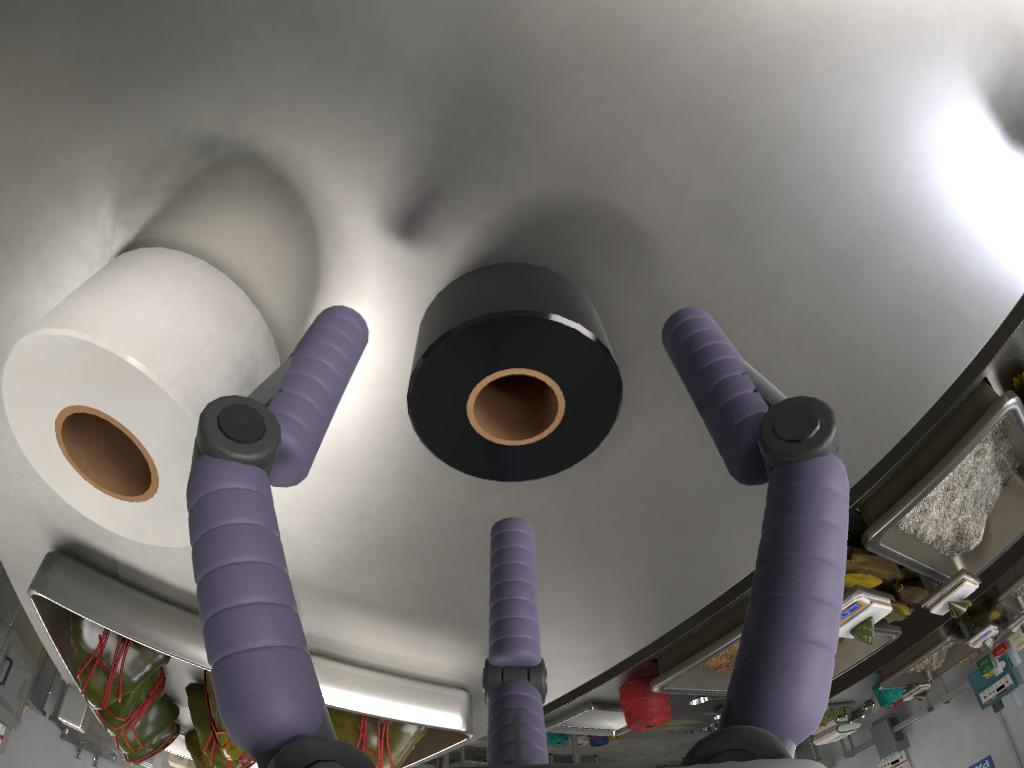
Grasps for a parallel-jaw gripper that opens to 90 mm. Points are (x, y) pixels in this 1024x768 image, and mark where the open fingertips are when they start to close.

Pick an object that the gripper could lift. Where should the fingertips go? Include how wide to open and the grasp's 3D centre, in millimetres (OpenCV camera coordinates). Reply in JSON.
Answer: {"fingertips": [[383, 371], [643, 345]], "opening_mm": 77, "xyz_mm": [0, -7, 151]}

